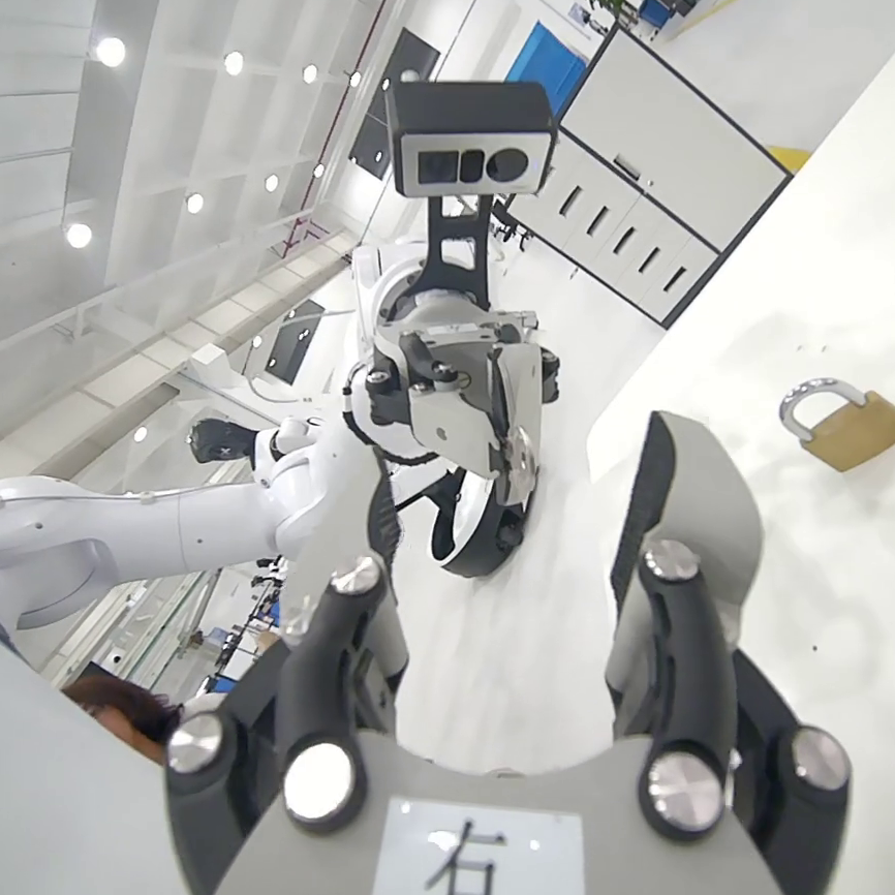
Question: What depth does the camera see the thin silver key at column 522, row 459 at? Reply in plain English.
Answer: Its depth is about 17.6 centimeters.

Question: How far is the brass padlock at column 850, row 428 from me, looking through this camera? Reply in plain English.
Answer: It's about 25.3 centimeters away.

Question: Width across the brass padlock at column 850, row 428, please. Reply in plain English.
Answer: Maybe 4.2 centimeters.

